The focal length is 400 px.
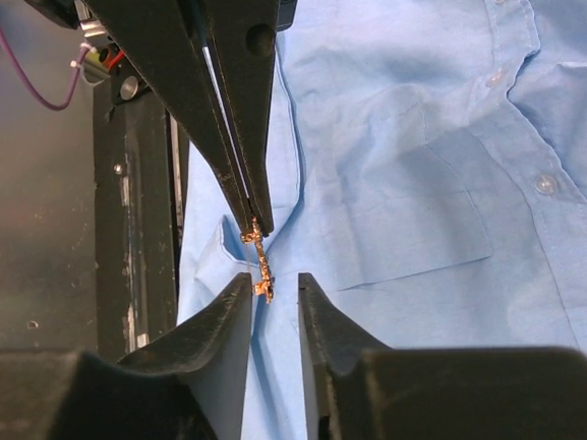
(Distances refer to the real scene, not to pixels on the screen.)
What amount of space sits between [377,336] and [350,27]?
253mm

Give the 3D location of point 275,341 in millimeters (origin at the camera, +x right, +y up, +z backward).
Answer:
(-16, -103, -335)

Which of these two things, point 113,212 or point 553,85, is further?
point 113,212

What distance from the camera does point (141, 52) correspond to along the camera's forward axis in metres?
0.10

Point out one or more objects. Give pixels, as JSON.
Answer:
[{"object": "brooch", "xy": [260, 259]}]

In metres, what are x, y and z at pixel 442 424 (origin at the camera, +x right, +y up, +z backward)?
(0.011, -0.016, -0.030)

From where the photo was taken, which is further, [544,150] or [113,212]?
[113,212]

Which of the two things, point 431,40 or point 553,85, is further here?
point 431,40

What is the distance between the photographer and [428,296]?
277 mm

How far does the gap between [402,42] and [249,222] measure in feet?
0.77

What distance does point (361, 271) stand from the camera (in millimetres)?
302

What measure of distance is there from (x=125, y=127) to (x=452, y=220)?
1.307 ft

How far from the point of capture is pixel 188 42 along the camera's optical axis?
102 millimetres

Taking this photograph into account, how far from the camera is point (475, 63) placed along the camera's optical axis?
272 millimetres

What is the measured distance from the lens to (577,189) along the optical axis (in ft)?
0.70

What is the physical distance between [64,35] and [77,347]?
0.46 meters

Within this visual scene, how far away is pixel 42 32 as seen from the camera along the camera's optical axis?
0.63 m

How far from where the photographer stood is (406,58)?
30.5 cm
